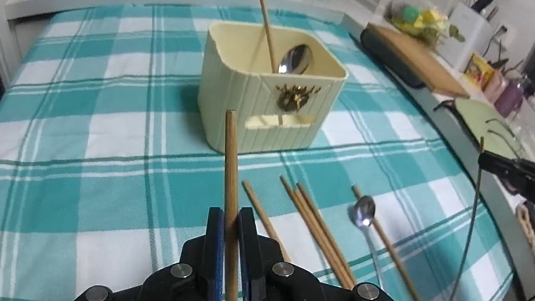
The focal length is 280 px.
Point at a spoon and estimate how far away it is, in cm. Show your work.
Pixel: (298, 57)
Edges: (282, 58), (311, 59)
Apparent size = sqrt((311 - 282)^2 + (59 - 58)^2) = 29 px
Physical size: about 4.2 cm
Depth = focal length * physical size / apparent size = 280 * 4.2 / 29 = 40.6 cm
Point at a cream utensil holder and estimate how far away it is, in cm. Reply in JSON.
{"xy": [239, 81], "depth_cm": 26.7}
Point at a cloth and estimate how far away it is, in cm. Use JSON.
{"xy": [95, 173], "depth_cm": 29.3}
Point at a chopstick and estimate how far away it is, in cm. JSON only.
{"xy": [357, 193], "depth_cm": 33.9}
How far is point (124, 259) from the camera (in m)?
0.236
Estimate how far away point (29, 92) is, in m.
0.360
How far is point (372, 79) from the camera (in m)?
0.581
